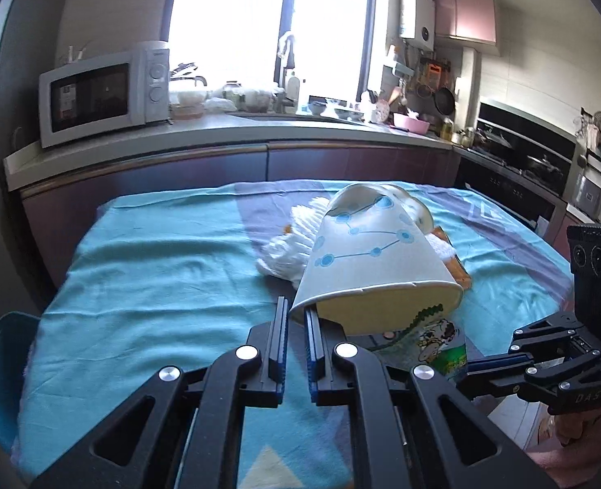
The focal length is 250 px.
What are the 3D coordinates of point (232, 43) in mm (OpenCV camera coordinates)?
(-347, -1047, 963)

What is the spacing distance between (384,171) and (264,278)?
0.970 metres

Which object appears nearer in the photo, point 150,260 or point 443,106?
point 150,260

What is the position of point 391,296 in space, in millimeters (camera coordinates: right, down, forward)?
(40, 23, 105)

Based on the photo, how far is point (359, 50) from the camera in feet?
4.583

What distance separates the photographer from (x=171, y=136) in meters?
0.515

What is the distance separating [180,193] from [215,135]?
27.5 cm

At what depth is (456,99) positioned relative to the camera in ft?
5.216

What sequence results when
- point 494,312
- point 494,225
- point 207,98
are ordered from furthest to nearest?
point 207,98 > point 494,225 > point 494,312

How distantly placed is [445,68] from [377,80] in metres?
0.780

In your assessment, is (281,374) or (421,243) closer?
(281,374)

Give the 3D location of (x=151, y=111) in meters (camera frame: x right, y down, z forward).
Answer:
(-0.458, -0.410, 0.597)

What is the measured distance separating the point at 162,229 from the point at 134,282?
0.106 m

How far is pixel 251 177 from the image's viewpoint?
706mm

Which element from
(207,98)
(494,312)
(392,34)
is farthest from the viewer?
(392,34)

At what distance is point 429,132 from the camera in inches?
64.88

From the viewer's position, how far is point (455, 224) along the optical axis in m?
0.427

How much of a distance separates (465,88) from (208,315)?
2.354m

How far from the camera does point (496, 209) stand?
0.559m

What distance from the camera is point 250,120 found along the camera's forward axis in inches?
29.51

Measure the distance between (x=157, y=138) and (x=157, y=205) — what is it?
0.266 m

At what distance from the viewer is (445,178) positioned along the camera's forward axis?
146.7 centimetres

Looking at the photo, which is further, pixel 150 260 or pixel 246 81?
pixel 246 81
